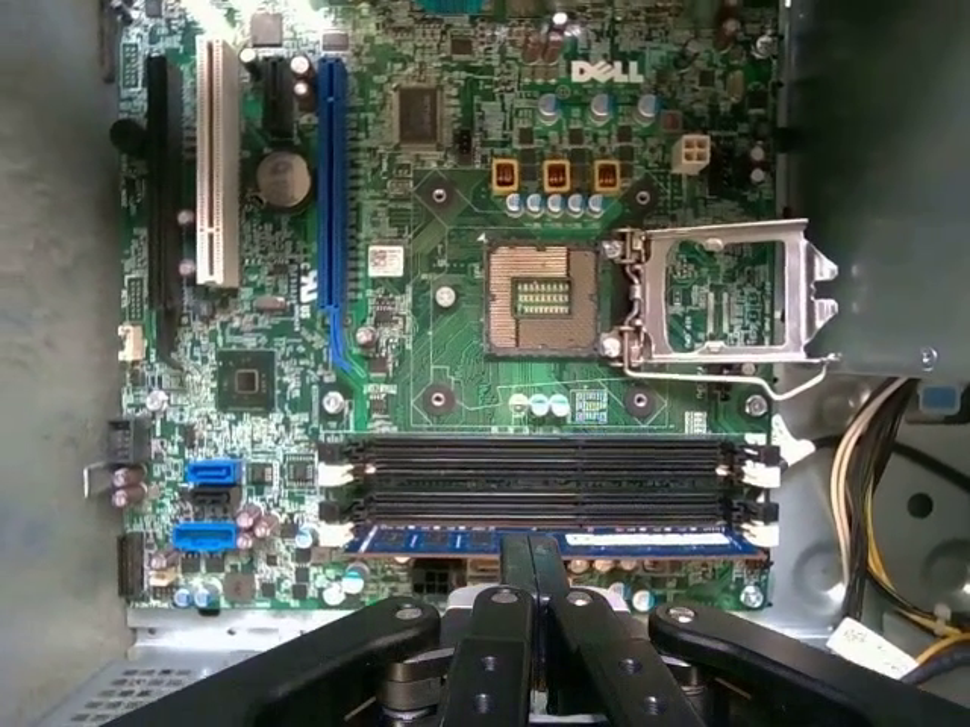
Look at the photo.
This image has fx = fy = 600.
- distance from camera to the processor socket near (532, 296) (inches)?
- That's 8.7 in.
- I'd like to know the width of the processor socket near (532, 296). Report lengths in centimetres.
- Looks like 4.0 cm.
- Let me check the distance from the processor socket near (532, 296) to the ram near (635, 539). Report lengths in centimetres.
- Estimated: 9.3 cm.
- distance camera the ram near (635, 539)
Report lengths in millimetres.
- About 200 mm.
